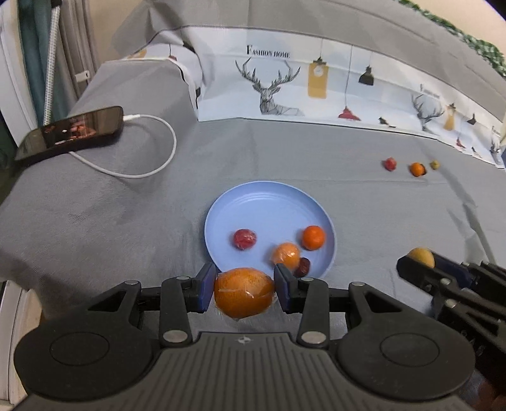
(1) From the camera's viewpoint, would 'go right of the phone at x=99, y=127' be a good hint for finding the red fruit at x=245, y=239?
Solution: Yes
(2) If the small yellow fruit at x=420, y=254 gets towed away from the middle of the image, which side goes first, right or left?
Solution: Right
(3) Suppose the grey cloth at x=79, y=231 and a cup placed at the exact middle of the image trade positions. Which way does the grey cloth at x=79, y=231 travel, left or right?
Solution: Right
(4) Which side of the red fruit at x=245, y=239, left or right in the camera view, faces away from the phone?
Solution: Right
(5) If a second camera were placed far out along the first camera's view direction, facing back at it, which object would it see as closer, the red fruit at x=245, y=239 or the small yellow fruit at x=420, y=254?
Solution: The red fruit
